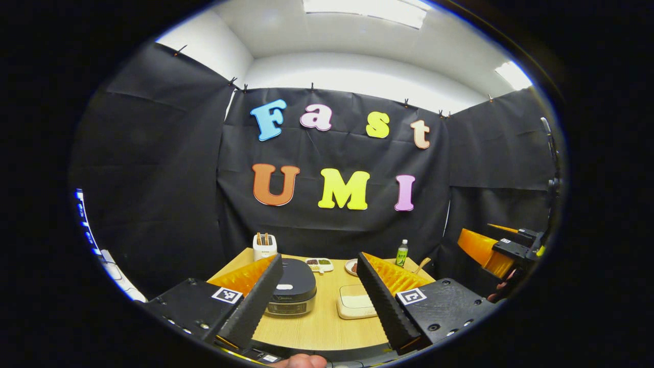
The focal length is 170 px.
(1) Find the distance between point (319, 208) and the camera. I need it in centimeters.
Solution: Approximately 105 centimeters.
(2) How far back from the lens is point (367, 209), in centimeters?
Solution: Looks like 106 centimeters.
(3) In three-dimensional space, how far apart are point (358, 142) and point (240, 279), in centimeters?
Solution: Approximately 110 centimeters.
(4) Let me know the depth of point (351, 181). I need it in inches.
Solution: That's 42 inches.
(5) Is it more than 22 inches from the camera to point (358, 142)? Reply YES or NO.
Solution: YES.
